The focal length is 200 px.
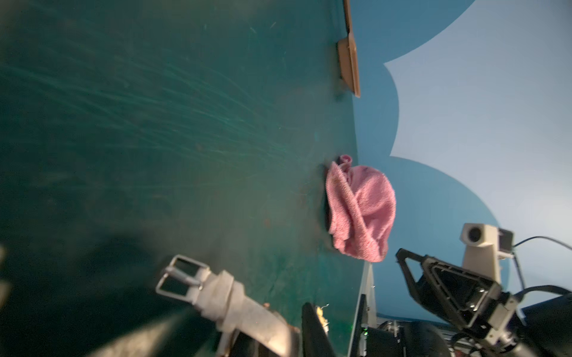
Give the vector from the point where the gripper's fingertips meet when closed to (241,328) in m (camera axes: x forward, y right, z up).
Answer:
(-0.021, -0.015, 0.004)

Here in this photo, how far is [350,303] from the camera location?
0.36 meters

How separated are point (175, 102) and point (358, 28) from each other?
1.823 ft

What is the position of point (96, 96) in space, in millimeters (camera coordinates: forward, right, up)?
(61, -57, 28)

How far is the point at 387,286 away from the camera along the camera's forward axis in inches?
26.32

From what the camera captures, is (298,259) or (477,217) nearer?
(298,259)

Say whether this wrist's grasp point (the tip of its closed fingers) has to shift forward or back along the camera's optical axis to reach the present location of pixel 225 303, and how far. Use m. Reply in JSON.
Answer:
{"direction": "back", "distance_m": 0.017}

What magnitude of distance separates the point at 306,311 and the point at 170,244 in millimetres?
60

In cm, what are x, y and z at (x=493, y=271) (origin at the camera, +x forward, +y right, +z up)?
(26.4, 28.0, -9.5)

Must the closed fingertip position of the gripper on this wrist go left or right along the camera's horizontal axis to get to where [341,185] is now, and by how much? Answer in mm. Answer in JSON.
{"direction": "right", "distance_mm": 74}

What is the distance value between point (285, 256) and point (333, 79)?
287 mm

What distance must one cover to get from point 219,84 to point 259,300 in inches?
4.80

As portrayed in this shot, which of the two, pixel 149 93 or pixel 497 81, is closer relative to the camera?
pixel 149 93

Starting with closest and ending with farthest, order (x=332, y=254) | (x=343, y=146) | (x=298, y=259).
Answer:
1. (x=298, y=259)
2. (x=332, y=254)
3. (x=343, y=146)

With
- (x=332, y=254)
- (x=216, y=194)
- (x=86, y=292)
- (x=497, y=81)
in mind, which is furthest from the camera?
(x=497, y=81)

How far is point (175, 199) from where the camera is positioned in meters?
0.08

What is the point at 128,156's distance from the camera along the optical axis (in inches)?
2.67

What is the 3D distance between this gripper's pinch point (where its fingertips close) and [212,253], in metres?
0.04

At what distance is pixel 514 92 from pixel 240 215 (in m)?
0.60

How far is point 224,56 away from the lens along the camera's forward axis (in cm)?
10.9

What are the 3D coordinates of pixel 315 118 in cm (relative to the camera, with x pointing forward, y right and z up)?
(23.6, 3.9, 8.4)

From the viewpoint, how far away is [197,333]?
8.8 cm

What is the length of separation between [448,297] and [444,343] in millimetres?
151

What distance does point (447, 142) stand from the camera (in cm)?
47.0

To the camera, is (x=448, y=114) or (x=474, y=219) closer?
(x=448, y=114)

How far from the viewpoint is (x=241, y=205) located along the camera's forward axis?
11.7cm

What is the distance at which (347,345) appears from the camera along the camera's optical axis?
0.229ft
